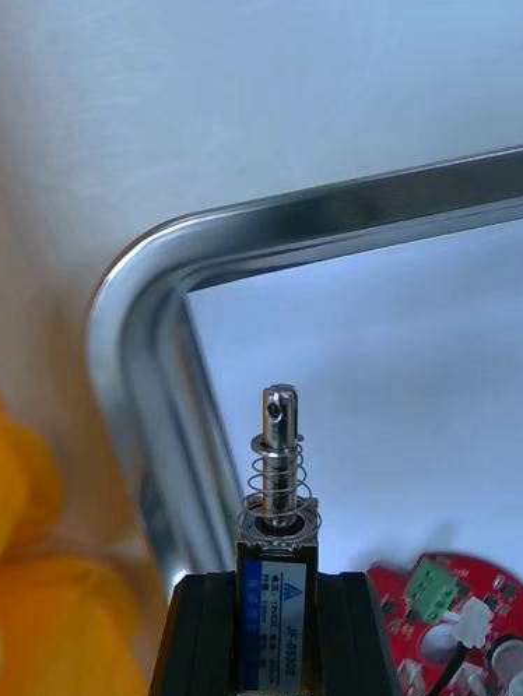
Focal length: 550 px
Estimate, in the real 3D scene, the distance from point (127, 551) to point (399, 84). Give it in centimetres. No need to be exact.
around 18 cm
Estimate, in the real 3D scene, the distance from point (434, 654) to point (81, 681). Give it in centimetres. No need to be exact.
around 13 cm
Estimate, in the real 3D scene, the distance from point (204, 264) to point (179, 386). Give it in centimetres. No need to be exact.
around 5 cm
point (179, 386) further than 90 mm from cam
yep
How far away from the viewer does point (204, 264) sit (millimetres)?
around 141 mm
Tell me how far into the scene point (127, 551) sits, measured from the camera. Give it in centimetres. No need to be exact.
around 21 cm
